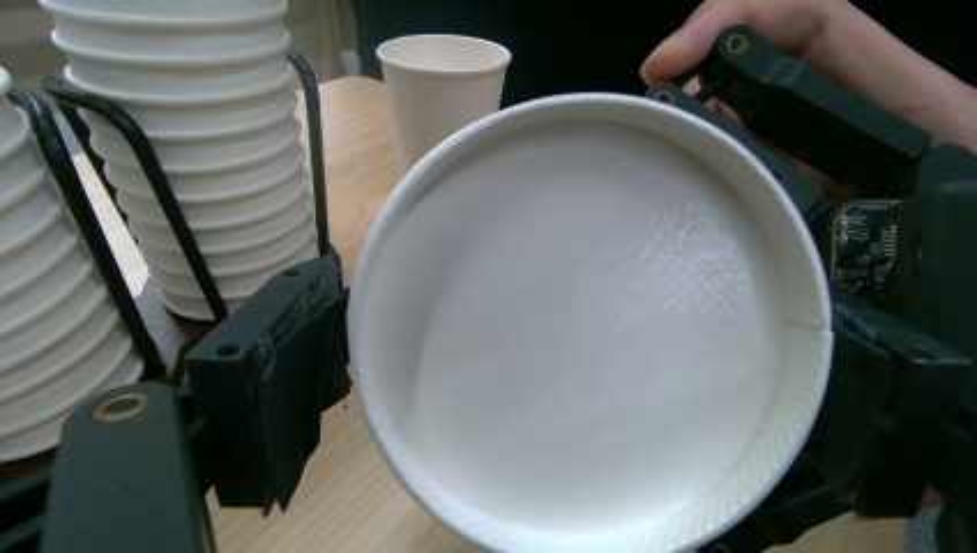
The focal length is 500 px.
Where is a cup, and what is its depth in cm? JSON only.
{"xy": [432, 107], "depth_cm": 31.6}
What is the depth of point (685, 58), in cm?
12.5
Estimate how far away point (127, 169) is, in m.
0.208
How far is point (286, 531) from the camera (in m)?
0.191
